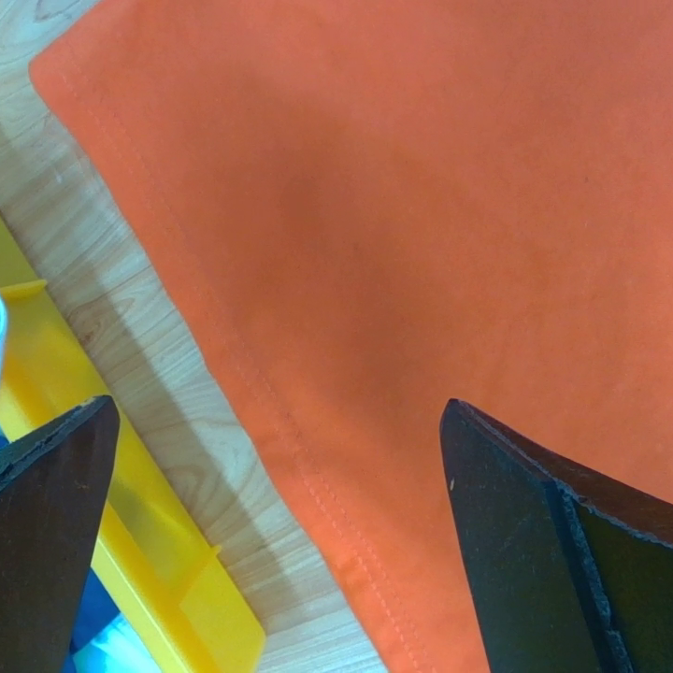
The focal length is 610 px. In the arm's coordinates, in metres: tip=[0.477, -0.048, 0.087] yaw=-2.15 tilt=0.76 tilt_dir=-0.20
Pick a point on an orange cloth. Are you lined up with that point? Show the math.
Orange cloth: pixel (504, 204)
Where the gripper would land, going straight down: (349, 361)
Gap right in the picture ≈ 0.048 m
Gap up in the picture ≈ 0.055 m
Picture right, in the arm's axes = (cos(yaw), sin(yaw)) = (cos(-2.15), sin(-2.15)) = (-0.547, -0.837)
Picture up, in the arm's axes = (-sin(yaw), cos(yaw)) = (0.837, -0.547)
Move = gap right · picture right + gap up · picture up = 0.048 · (-0.547, -0.837) + 0.055 · (0.837, -0.547) = (0.020, -0.070) m
Target = tip + move = (0.477, -0.048) + (0.020, -0.070) = (0.497, -0.118) m
Length of the move = √(0.020² + (-0.070)²) = 0.073 m
Lined up (within 0.02 m)? 0.073 ≥ 0.02, so no
